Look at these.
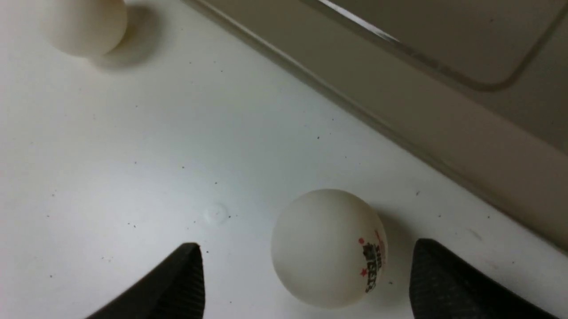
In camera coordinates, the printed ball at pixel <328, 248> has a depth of 5.1 inches.
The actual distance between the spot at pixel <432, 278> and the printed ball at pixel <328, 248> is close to 1.4 inches.
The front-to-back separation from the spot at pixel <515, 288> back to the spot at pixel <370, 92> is 1.3 inches.
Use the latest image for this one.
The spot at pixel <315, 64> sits 7.6 inches from the camera.
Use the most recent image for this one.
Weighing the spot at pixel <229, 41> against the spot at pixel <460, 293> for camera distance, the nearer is the spot at pixel <460, 293>.
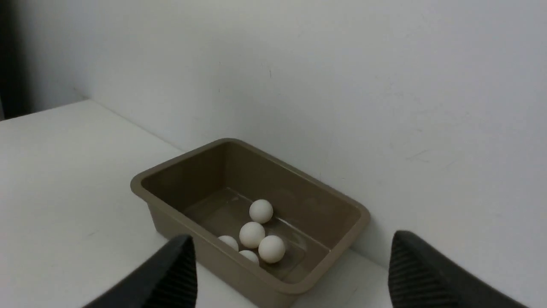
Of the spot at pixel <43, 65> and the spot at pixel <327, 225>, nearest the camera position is the spot at pixel <327, 225>.
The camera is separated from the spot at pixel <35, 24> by 38.3 inches.
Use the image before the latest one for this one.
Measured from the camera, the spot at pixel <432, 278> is 4.0 inches away.
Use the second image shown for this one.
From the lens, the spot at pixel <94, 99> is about 37.1 inches away.
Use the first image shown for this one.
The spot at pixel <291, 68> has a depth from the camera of 7.7 inches.
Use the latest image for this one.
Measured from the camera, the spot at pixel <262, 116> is 26.8 inches away.
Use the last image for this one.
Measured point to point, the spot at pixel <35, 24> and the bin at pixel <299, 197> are 32.5 inches apart.
